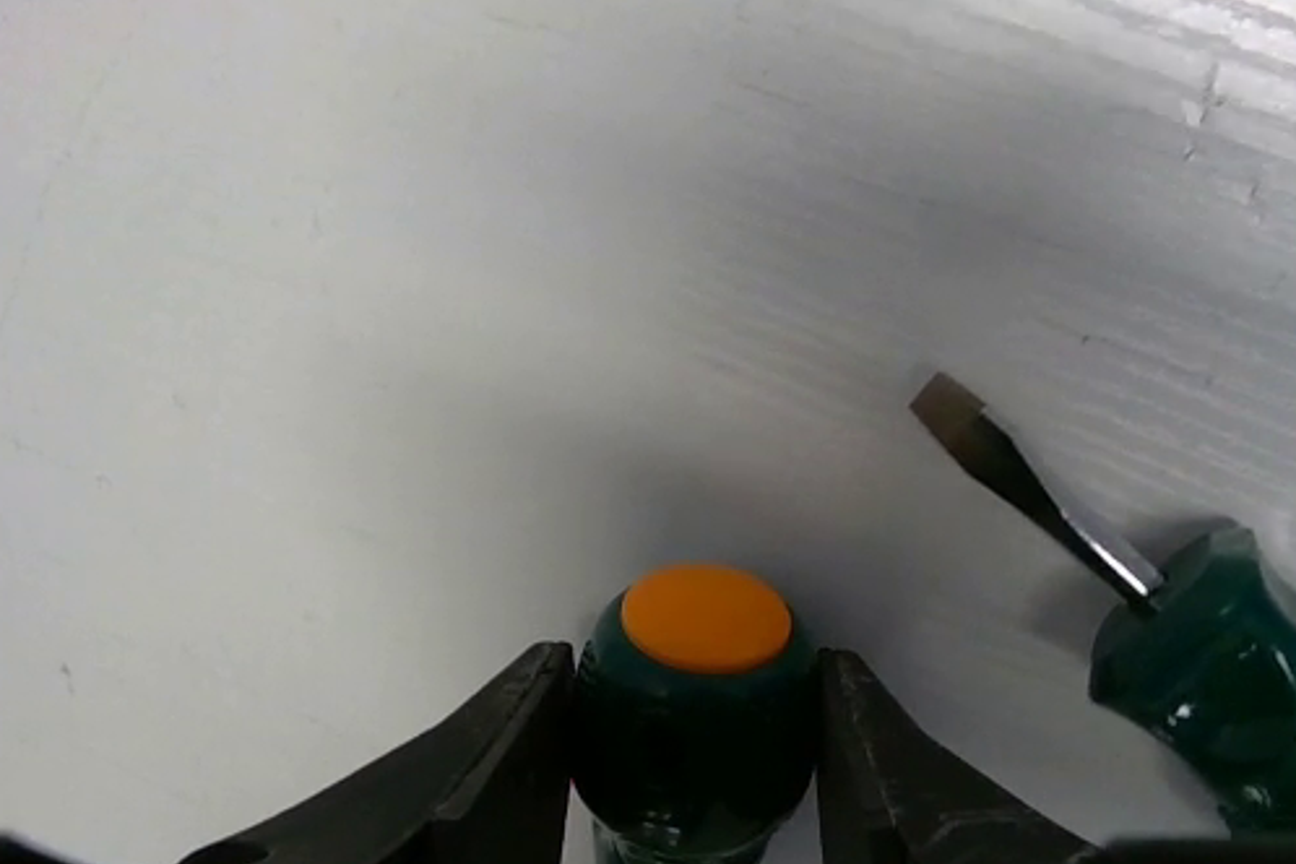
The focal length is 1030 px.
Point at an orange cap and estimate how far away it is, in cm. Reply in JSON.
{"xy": [709, 620], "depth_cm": 13.2}
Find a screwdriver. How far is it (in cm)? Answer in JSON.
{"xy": [696, 711], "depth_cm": 12.5}
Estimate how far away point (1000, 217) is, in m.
0.122
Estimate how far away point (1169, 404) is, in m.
0.125
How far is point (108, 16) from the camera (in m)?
0.143
